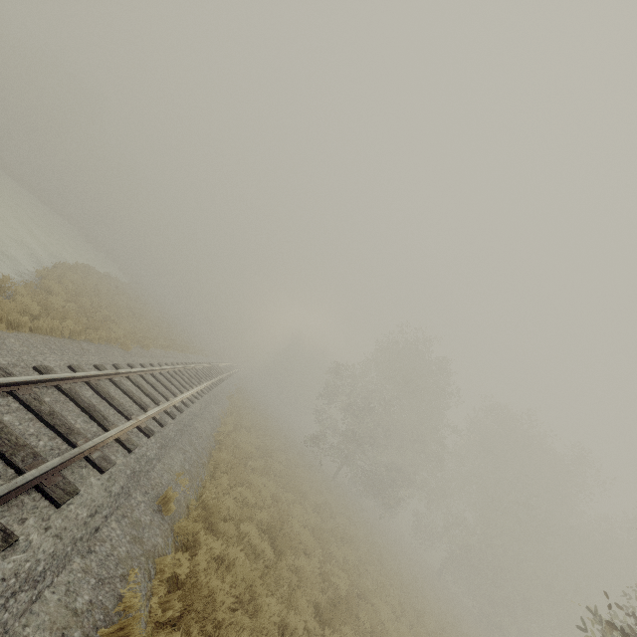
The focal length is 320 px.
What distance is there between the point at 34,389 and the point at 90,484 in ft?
7.27

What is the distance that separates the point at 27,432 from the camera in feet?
15.3

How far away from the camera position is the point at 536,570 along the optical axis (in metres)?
28.5

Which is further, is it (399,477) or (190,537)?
(399,477)

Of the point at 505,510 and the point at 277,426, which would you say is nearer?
the point at 505,510

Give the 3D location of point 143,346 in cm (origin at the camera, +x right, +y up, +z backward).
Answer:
(-880, -143, -1605)

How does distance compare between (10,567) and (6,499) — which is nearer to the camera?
(10,567)

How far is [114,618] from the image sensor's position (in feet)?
11.8

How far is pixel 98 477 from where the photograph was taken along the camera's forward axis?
5.02m

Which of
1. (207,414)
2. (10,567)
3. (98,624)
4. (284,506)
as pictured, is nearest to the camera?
(10,567)

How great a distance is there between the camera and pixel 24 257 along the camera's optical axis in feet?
50.9

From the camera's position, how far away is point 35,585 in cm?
315

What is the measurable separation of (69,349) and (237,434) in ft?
29.7

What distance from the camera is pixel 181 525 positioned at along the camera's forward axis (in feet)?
19.5

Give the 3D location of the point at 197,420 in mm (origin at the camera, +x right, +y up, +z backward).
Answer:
(-4761, -4016, -12539)

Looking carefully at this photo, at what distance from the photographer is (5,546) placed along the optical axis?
3.07 meters

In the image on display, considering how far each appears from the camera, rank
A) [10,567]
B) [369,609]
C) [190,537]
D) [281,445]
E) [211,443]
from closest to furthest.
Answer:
[10,567] → [190,537] → [369,609] → [211,443] → [281,445]

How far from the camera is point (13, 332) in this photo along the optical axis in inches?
285
